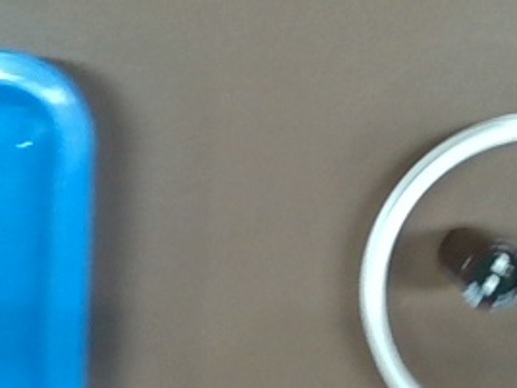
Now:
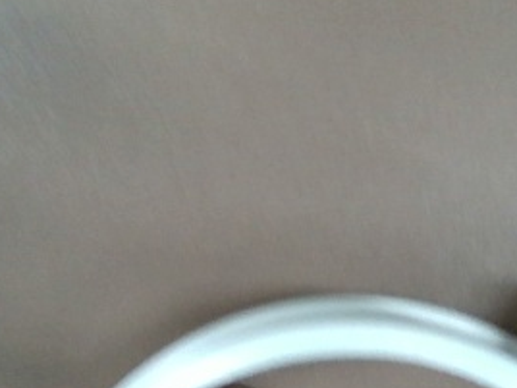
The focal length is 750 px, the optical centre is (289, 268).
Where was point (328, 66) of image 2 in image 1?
[443, 11]
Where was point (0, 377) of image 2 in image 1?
[328, 212]
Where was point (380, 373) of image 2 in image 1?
[511, 154]
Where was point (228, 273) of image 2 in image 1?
[423, 127]
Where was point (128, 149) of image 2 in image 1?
[359, 82]
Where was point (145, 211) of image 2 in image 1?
[375, 110]
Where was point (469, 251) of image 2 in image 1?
out of view
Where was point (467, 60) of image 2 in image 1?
out of view
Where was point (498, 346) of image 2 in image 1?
out of view
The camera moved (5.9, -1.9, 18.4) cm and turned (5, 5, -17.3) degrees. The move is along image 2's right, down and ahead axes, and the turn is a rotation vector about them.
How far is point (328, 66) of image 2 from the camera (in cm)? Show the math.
Match in image 1: (443, 11)
Lens distortion: small
Without the rotation = (443, 11) rotated by (-5, -5, 17.3) degrees = (431, 130)
Shift in x = 431 - 328 = 103 px
Pixels from centre = 431 - 289 = 142 px
Depth = (focal length × move right - pixels from centre × move ahead) / shift = (750 × 5.9 - 142 × 18.4) / 103 = (4425 - 2612.8) / 103 = 1812.2 / 103 = 17.6 cm
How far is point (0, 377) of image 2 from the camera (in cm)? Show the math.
Match in image 1: (328, 212)
Lens distortion: small
Without the rotation = (328, 212) rotated by (-5, -5, 17.3) degrees = (268, 281)
Shift in x = 268 - 0 = 268 px
Pixels from centre = 268 - 289 = -21 px
Depth = (focal length × move right - pixels from centre × move ahead) / shift = (750 × 5.9 - (-21) × 18.4) / 268 = (4425 - (-386.4)) / 268 = 4811.4 / 268 = 18.0 cm
